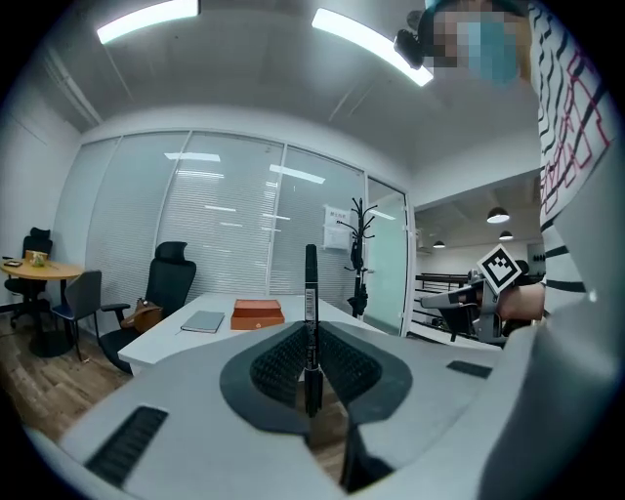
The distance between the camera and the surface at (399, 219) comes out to 2.3 metres.
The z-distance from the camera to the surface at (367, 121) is 2.1 metres.
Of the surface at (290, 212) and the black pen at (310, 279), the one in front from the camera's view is the black pen at (310, 279).
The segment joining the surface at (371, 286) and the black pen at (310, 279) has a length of 2.1 metres.
